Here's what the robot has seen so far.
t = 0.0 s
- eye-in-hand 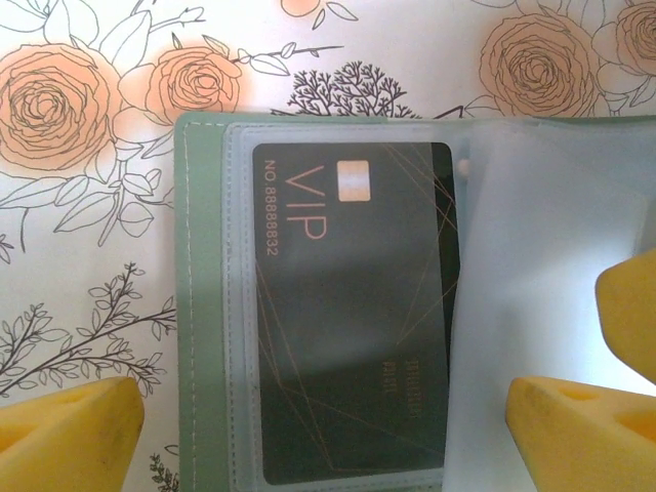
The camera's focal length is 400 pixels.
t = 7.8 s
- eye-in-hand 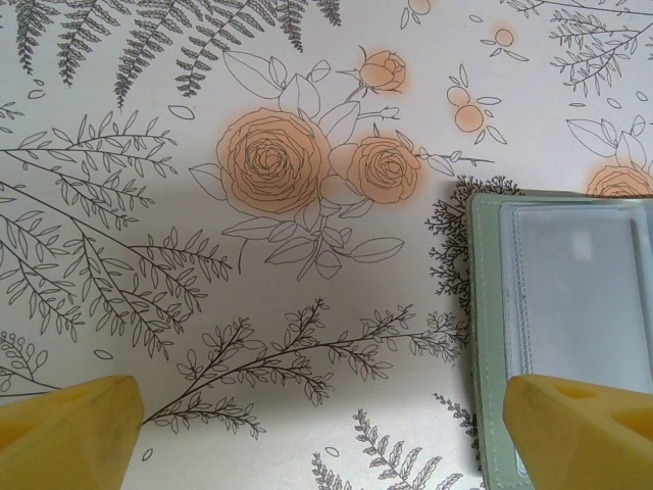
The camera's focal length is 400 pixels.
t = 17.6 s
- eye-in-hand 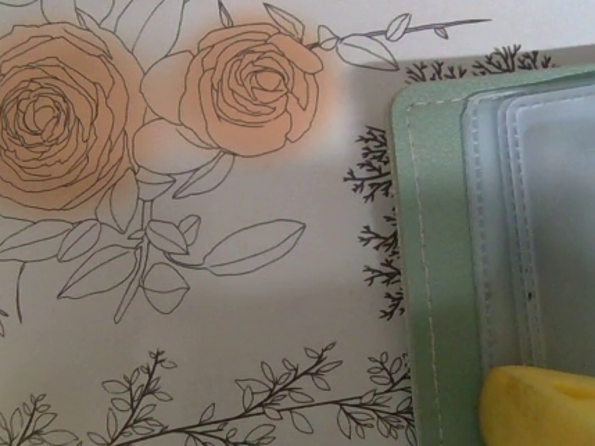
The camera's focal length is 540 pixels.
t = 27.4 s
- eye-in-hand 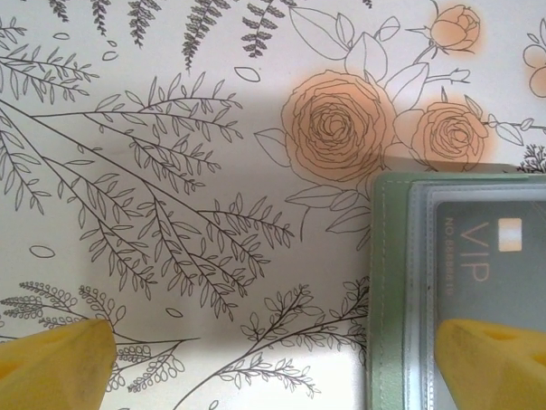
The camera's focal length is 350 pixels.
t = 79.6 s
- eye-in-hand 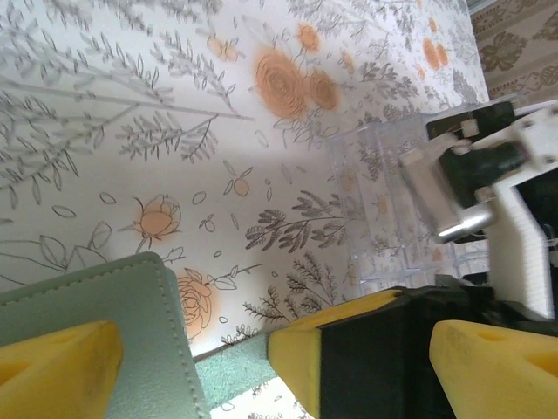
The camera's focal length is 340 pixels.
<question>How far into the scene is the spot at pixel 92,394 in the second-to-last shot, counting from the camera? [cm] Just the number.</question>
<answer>8.1</answer>
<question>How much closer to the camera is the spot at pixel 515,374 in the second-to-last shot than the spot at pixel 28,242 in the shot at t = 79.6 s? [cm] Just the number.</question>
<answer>4.4</answer>
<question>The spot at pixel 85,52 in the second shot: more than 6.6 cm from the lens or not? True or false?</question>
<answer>true</answer>
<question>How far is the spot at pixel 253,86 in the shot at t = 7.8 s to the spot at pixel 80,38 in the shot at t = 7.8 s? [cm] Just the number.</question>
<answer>6.1</answer>
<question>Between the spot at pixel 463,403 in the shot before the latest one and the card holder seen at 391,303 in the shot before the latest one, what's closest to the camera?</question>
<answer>spot at pixel 463,403 in the shot before the latest one</answer>
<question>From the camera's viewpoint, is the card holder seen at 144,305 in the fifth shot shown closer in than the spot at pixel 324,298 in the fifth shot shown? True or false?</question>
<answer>true</answer>
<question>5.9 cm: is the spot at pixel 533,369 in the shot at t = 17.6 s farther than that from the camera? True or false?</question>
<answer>true</answer>
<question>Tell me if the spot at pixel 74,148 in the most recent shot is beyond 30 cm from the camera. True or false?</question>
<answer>false</answer>
